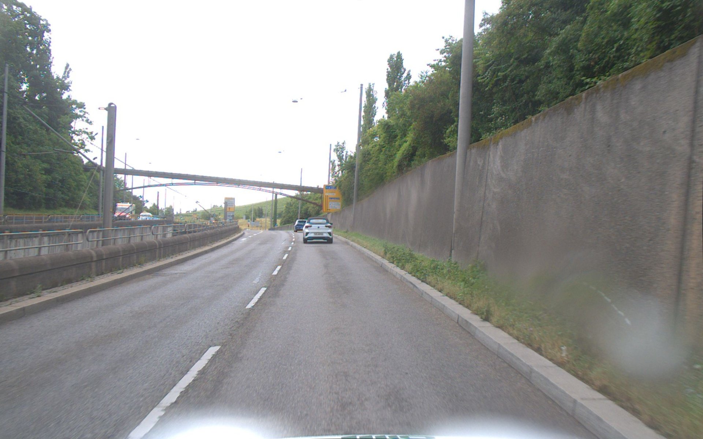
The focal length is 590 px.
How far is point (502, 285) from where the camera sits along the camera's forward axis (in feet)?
32.6

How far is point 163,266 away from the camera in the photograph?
16.9 metres

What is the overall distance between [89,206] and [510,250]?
3069 inches

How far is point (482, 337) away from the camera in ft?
25.1

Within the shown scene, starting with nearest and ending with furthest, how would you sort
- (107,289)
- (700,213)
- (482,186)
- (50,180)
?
1. (700,213)
2. (107,289)
3. (482,186)
4. (50,180)

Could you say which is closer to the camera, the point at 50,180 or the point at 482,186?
the point at 482,186

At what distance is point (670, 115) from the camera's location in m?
6.52

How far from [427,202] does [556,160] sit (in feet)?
36.5

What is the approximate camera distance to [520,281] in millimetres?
10649

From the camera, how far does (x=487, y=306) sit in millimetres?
8830

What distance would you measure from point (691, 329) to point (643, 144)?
2.25 m

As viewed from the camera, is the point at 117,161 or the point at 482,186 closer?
the point at 482,186

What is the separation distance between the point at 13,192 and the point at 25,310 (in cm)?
4769

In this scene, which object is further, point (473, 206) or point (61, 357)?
point (473, 206)

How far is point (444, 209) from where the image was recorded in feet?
58.5

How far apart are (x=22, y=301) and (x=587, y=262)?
879 cm

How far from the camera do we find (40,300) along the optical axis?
392 inches

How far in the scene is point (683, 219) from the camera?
6049 mm

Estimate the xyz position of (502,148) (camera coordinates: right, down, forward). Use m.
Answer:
(3.14, -1.39, 12.80)

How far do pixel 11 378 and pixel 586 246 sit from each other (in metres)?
7.04

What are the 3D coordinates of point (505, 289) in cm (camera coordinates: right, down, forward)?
(235, 111, 941)

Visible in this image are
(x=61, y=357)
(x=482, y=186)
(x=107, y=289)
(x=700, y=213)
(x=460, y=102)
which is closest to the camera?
(x=700, y=213)

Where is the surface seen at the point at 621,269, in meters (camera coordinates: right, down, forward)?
(3.19, 0.62, 7.14)
